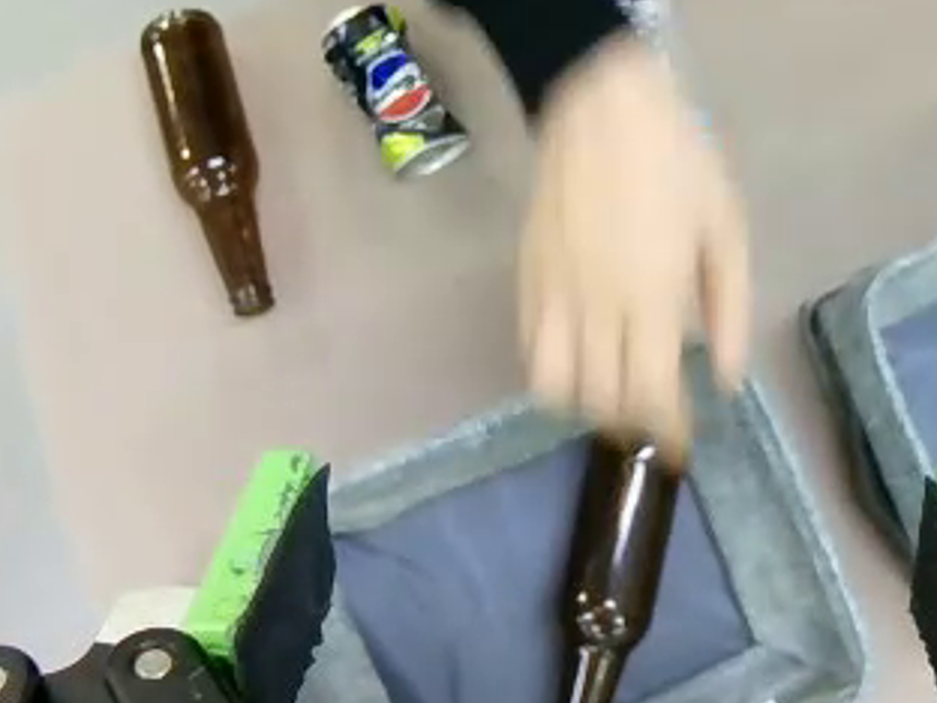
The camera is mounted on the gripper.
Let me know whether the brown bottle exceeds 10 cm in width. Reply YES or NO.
NO
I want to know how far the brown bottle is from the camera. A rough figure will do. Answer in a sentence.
In this image, the depth of the brown bottle is roughly 63 cm.
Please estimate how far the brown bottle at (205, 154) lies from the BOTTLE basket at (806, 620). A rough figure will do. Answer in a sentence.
Between the brown bottle and the BOTTLE basket, the distance is 44 cm.
